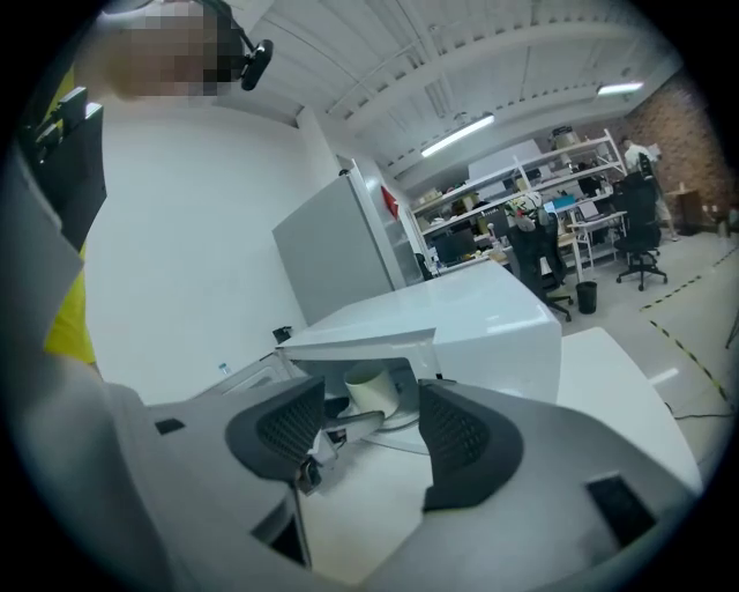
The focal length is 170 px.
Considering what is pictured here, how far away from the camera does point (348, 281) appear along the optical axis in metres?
0.703

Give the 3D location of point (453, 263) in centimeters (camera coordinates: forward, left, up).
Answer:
(262.1, -132.6, 48.1)

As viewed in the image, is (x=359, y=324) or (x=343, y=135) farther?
(x=343, y=135)

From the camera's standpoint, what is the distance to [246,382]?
263 millimetres

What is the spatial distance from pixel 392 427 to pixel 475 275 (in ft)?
1.145

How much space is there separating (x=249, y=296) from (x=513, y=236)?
2.049 meters

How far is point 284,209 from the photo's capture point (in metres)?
1.028

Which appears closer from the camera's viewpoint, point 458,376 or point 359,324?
point 458,376

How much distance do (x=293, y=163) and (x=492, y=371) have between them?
171.7 cm

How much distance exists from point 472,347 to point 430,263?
3119mm

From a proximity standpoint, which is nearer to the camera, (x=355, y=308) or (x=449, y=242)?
(x=355, y=308)

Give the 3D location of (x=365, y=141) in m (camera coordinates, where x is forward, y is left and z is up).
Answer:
(2.134, 0.077, 2.277)

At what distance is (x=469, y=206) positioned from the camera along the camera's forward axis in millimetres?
2661

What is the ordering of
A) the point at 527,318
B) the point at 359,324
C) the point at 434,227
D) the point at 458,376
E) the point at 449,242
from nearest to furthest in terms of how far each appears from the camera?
the point at 527,318, the point at 458,376, the point at 359,324, the point at 449,242, the point at 434,227

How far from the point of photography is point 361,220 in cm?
61.3

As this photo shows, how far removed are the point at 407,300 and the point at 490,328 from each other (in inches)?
8.08

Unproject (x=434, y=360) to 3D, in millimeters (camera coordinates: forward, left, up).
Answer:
(170, -67, -71)

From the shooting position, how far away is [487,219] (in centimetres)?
203.8

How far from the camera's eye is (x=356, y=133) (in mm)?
1732

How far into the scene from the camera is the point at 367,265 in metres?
0.649

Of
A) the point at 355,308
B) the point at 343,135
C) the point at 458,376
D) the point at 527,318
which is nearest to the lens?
the point at 527,318

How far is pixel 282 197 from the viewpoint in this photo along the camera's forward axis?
40.62 inches

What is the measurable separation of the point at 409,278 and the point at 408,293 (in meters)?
0.323
